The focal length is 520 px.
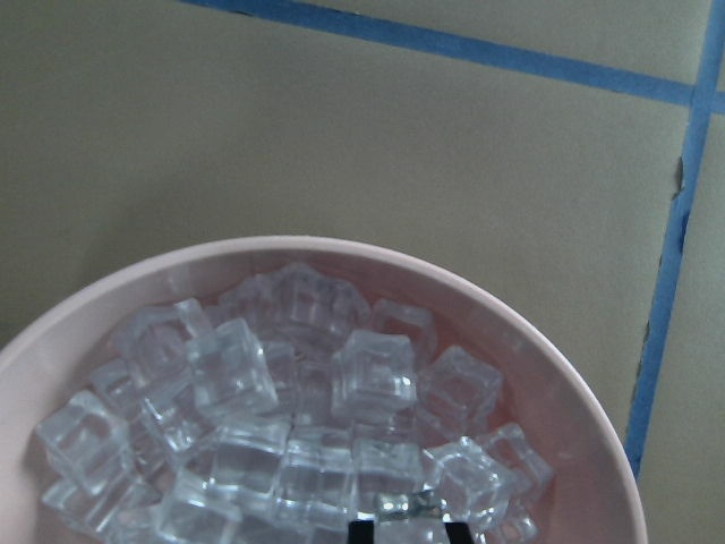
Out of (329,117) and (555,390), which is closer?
(555,390)

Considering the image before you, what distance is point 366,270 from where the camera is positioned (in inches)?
6.08

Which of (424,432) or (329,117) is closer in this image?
(424,432)

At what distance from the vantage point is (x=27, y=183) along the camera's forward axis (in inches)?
8.82

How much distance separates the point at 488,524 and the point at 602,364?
0.340ft

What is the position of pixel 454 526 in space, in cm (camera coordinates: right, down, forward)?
(2.5, 7.0, 14.4)

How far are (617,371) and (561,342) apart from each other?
0.100ft

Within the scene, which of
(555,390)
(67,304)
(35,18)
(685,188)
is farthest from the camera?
(685,188)

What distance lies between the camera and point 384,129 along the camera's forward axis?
9.12 inches

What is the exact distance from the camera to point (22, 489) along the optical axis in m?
0.170

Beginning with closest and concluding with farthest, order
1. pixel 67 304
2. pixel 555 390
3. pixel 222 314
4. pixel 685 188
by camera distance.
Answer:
pixel 67 304, pixel 555 390, pixel 222 314, pixel 685 188

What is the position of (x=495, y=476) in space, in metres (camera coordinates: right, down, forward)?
(0.044, 0.069, 0.175)

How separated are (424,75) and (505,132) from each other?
0.145ft

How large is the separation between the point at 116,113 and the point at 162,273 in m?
0.124

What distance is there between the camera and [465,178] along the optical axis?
0.235 meters

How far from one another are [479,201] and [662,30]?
0.376 ft

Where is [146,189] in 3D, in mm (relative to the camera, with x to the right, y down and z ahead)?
(-94, -35, 227)

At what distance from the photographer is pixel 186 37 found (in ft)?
0.738

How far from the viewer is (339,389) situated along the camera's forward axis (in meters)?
0.171

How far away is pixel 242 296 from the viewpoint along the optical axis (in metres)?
0.173

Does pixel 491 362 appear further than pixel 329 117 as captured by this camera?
No

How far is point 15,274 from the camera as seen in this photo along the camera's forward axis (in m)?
0.226

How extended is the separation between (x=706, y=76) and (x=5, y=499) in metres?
0.324
